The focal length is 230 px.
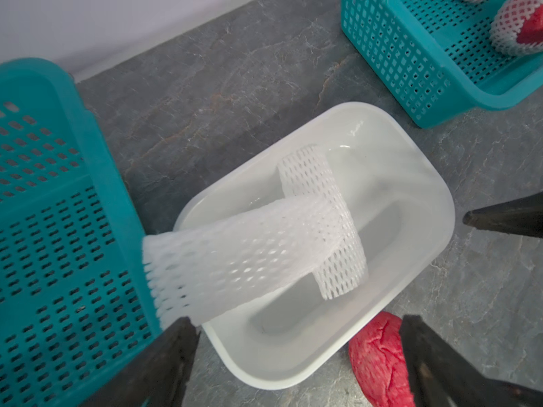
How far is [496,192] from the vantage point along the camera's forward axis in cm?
27.2

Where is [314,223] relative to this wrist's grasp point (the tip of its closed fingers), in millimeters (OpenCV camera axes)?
(28, -34, 94)

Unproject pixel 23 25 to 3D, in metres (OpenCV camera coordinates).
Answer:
(-0.268, -0.182, 0.276)

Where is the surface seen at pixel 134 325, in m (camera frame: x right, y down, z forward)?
(-0.134, 0.113, 0.242)

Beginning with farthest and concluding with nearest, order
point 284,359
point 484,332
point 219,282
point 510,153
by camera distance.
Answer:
point 510,153 → point 484,332 → point 284,359 → point 219,282

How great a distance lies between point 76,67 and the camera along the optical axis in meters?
0.322

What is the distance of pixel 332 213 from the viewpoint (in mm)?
202

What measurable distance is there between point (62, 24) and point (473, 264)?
0.553 meters

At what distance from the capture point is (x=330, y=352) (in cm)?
17.8

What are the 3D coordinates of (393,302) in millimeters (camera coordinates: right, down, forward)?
(137, 103, 245)

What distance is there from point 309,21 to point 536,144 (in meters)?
0.367

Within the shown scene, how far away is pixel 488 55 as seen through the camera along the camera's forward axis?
314mm

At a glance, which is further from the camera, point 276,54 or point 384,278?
point 276,54

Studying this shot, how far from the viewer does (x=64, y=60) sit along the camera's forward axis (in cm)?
31.8

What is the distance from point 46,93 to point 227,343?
235mm

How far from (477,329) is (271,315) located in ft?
0.760

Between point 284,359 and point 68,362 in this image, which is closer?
point 284,359

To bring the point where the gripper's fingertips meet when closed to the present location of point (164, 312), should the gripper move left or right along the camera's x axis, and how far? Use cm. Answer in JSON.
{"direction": "left", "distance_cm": 7.1}

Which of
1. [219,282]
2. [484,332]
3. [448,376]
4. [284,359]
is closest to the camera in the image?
[448,376]

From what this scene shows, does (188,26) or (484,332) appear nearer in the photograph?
(484,332)

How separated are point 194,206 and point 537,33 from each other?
0.458 m

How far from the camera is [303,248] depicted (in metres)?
0.183

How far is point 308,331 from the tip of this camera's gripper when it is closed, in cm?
14.6

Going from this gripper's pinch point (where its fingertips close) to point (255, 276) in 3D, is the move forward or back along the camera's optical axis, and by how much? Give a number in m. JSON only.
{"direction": "forward", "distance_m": 0.070}

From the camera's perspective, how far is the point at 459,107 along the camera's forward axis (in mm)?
216

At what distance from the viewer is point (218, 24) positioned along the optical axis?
1.085ft

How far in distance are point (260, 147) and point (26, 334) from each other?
28.8cm
